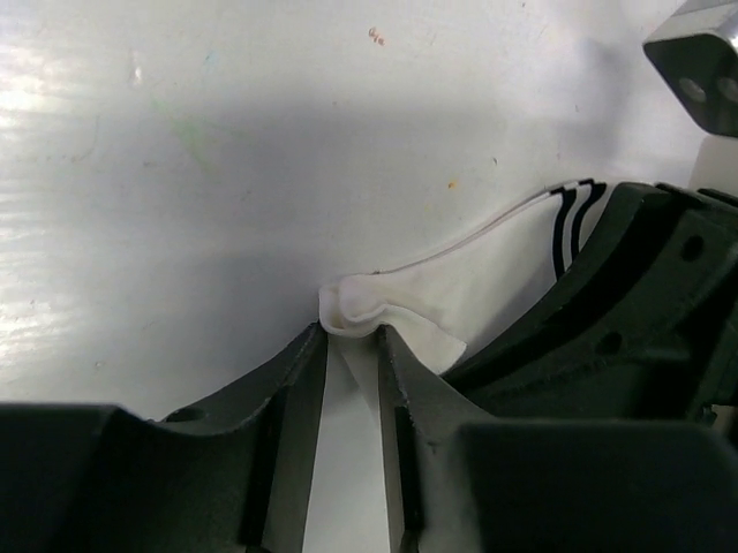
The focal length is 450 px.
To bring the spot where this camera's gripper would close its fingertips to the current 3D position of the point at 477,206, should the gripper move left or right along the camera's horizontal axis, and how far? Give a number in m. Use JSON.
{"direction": "right", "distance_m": 0.048}

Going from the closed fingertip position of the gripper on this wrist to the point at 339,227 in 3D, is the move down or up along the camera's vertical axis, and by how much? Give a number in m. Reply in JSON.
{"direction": "up", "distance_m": 0.035}

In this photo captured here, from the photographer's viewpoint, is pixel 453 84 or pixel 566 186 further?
pixel 566 186

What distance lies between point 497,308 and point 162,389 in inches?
5.14

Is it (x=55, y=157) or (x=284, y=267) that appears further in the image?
(x=284, y=267)

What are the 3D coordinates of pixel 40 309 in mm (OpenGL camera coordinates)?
(-82, -7, -112)

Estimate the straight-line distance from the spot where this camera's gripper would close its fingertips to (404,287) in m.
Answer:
0.03

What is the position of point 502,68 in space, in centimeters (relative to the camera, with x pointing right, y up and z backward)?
(4.9, 7.7, -16.3)

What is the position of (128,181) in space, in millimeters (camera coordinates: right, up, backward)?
(-61, 25, -114)

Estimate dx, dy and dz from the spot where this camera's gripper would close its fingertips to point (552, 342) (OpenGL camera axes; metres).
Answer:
(0.071, -0.005, -0.009)

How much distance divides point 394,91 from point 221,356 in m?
0.10

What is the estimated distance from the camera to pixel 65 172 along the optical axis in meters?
0.11

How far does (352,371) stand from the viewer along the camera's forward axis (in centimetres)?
16.3

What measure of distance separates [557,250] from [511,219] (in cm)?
3.4

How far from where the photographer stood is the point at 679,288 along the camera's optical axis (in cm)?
11.6

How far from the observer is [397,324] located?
6.41 inches

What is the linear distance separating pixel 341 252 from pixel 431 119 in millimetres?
55

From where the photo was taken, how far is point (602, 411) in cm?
14.3

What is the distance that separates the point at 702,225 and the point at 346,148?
0.10 m

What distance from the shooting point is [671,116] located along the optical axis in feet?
0.72

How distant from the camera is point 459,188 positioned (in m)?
0.17

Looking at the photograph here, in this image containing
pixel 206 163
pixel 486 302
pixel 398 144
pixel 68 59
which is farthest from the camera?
pixel 486 302

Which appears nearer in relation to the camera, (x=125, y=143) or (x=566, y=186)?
(x=125, y=143)

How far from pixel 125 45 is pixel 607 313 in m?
0.15

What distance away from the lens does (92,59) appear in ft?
0.34

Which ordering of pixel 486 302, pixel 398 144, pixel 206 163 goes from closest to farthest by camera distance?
pixel 206 163, pixel 398 144, pixel 486 302

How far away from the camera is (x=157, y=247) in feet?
0.40
